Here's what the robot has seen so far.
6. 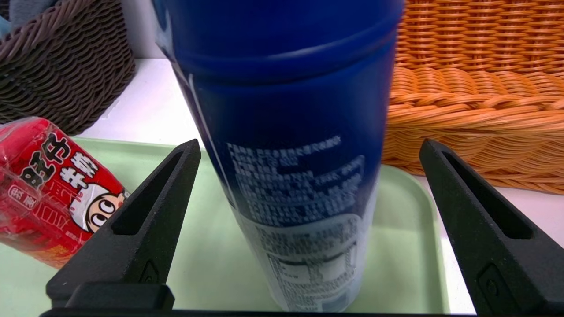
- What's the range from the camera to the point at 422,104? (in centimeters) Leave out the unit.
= 12.5
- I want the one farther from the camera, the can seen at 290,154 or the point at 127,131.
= point at 127,131
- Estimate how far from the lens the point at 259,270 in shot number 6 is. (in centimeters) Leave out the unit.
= 17.0
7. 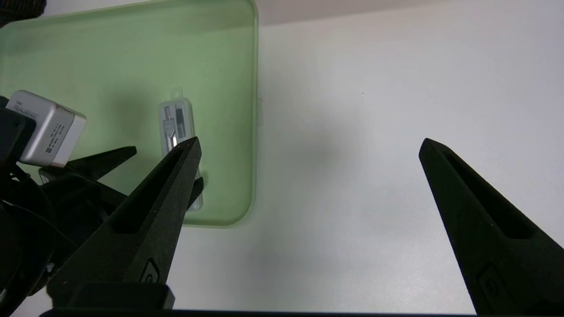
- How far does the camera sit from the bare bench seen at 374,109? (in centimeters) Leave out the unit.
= 28.9
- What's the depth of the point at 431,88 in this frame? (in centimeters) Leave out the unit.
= 28.0
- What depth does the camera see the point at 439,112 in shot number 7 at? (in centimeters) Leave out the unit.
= 27.6
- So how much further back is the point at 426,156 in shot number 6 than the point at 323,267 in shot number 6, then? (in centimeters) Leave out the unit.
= 2.4
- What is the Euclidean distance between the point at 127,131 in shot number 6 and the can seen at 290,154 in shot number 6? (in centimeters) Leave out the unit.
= 27.9
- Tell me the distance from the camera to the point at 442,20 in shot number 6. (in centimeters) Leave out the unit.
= 24.8
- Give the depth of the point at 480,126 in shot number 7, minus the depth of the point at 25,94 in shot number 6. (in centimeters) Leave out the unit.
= 3.8
